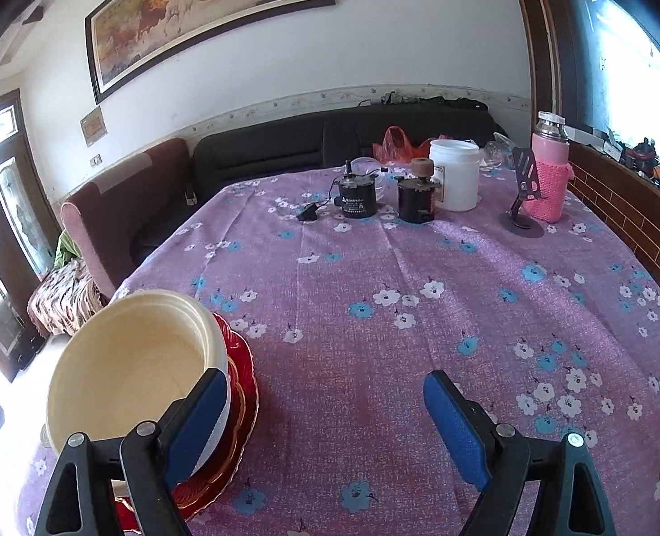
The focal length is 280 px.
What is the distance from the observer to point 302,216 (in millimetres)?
443

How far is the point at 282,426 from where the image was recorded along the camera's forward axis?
0.580 feet

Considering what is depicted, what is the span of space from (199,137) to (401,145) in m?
1.364

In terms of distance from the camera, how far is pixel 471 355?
20.4 centimetres

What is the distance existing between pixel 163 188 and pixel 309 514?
1713 millimetres

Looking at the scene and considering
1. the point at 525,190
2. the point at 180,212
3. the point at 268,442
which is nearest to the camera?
the point at 268,442

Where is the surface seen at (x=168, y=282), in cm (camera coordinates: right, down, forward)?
(-23.3, 1.7, 35.2)

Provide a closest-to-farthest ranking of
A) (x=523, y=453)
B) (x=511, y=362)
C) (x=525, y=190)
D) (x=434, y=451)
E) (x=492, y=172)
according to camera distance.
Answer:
(x=523, y=453)
(x=434, y=451)
(x=511, y=362)
(x=525, y=190)
(x=492, y=172)

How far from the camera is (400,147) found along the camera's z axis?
103.7cm

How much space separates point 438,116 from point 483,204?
1107 mm

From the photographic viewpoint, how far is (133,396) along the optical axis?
0.152 meters

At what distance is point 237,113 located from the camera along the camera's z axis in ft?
4.962

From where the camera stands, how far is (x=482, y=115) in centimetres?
119.1

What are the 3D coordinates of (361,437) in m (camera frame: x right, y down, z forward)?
(0.022, 0.116, 0.164)

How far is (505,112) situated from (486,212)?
1.554 metres

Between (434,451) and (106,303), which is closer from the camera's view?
(434,451)

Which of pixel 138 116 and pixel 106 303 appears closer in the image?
pixel 106 303

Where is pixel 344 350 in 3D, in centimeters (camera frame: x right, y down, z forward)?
(1.3, 7.0, 23.0)

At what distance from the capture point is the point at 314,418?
0.182 m

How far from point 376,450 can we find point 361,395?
4.7 cm

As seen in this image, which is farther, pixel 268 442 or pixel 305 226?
pixel 305 226

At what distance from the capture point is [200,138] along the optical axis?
160.7 centimetres

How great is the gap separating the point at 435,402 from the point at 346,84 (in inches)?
68.25
